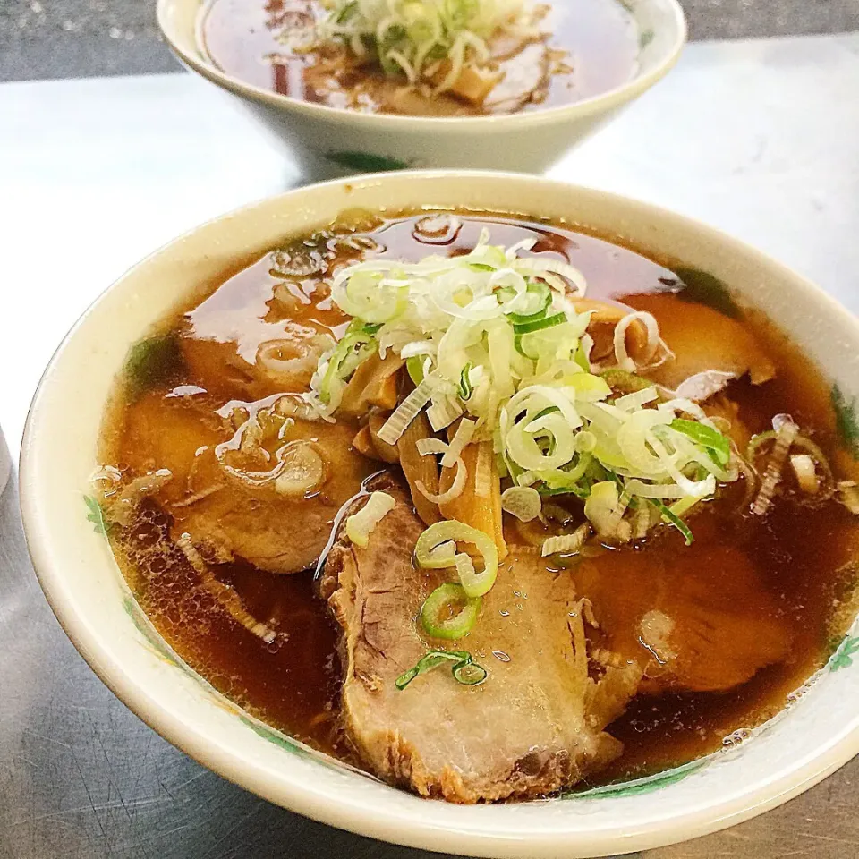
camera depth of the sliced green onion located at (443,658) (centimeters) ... 28
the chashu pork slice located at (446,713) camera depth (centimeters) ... 28
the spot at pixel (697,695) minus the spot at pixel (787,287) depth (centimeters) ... -6
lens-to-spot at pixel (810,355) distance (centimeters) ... 35
